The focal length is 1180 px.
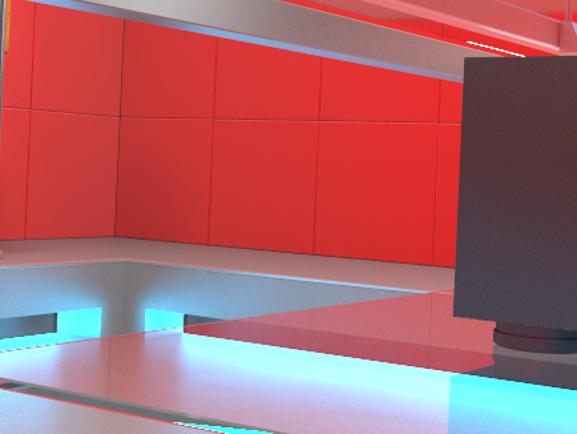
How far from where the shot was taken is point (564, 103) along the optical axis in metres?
0.60

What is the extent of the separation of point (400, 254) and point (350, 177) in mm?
347

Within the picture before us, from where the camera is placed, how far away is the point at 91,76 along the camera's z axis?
15.7 feet

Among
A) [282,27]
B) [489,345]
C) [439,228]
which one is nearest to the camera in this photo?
[489,345]

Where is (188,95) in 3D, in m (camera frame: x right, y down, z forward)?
(-0.40, -0.49, 4.73)

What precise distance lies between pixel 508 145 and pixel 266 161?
3903 mm

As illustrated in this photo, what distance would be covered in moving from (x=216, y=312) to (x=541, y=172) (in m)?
3.07

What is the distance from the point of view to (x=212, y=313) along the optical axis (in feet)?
12.0

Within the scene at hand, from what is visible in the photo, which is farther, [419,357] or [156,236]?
[156,236]

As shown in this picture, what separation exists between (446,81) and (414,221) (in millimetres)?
503

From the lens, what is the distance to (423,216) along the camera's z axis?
13.6 feet

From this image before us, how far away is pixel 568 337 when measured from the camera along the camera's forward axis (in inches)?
24.9

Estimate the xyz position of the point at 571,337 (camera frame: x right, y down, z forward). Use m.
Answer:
(0.15, 0.06, 0.63)

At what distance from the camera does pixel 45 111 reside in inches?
181

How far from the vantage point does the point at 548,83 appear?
609 millimetres

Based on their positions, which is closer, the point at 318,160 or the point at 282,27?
the point at 282,27

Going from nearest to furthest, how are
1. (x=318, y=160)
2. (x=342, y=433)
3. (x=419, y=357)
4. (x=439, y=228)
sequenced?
(x=342, y=433)
(x=419, y=357)
(x=439, y=228)
(x=318, y=160)

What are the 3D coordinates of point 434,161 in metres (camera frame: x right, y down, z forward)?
(0.51, -0.19, 4.11)

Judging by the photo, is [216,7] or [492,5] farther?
[492,5]

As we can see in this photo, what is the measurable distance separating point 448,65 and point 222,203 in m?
3.76

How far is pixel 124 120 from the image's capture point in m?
4.93

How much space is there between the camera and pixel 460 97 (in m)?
4.04

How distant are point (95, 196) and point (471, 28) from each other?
4.07m
